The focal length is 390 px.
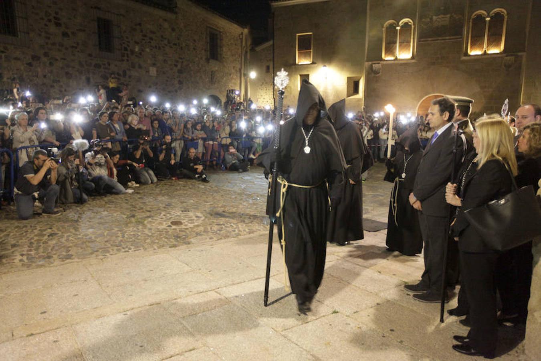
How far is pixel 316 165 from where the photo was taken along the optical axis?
3.82 metres

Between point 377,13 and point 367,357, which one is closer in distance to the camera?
point 367,357

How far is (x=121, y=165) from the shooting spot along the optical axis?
10.2 metres

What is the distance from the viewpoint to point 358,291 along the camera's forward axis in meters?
4.25

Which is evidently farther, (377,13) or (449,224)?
(377,13)

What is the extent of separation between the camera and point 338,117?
5883mm

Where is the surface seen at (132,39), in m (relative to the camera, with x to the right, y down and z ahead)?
(-6.83, -6.95, 19.25)

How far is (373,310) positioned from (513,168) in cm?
182

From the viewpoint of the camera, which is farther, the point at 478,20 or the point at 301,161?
the point at 478,20

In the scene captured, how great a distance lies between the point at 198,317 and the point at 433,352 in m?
2.01

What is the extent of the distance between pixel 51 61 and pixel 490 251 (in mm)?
17176

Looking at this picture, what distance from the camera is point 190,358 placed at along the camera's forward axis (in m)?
2.94

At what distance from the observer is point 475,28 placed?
2177 cm

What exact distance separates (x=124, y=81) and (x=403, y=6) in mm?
16227

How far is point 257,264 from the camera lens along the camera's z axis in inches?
197

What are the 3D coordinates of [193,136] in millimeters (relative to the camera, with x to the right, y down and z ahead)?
(-2553, -1473, 12984)

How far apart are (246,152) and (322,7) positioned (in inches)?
576

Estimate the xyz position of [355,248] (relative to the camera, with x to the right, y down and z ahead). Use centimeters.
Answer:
(128, 102, 588)

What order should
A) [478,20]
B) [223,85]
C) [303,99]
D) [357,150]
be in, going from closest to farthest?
[303,99] → [357,150] → [478,20] → [223,85]

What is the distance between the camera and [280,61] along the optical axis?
2652 cm

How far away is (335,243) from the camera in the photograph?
607 cm

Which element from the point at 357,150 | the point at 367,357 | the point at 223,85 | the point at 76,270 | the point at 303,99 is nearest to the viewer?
the point at 367,357

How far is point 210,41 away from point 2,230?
22.2 metres
